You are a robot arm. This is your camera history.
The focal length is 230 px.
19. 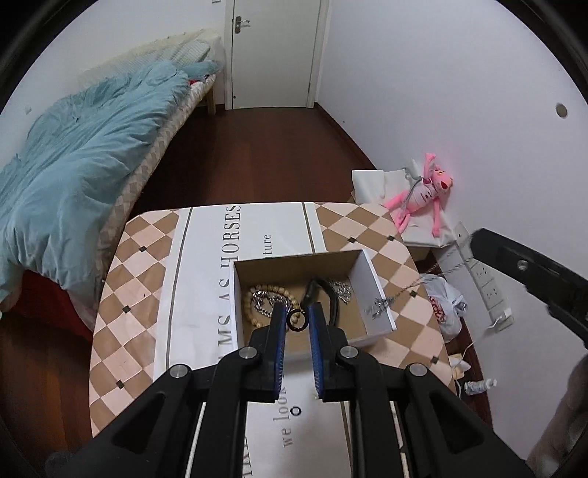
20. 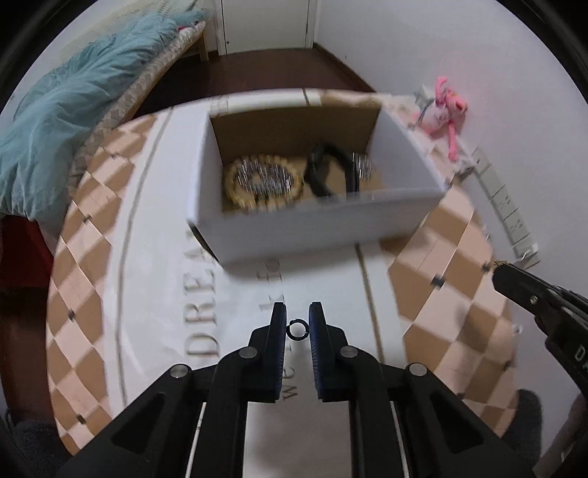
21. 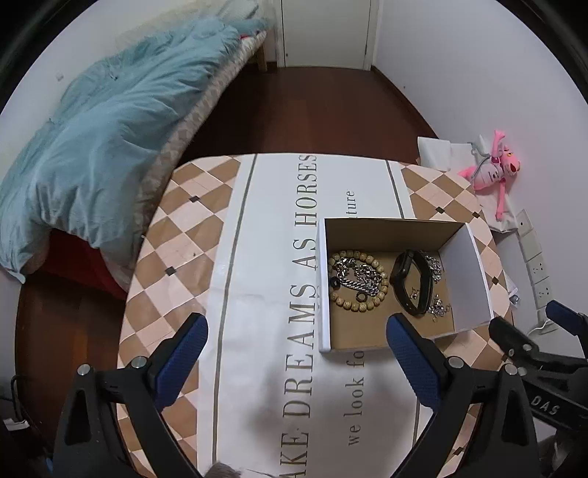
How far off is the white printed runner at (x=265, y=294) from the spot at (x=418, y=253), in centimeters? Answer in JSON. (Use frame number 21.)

{"answer_cm": 19}

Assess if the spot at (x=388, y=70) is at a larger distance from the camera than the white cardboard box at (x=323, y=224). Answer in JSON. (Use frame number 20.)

{"answer": true}

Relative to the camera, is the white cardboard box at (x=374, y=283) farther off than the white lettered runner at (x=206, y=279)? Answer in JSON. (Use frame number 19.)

{"answer": false}

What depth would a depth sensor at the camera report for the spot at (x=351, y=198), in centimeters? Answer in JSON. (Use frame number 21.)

{"answer_cm": 31}

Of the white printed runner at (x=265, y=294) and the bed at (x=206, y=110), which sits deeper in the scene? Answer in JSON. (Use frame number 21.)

{"answer": "bed"}

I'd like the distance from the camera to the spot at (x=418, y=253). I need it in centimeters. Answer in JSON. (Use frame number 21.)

{"answer_cm": 24}

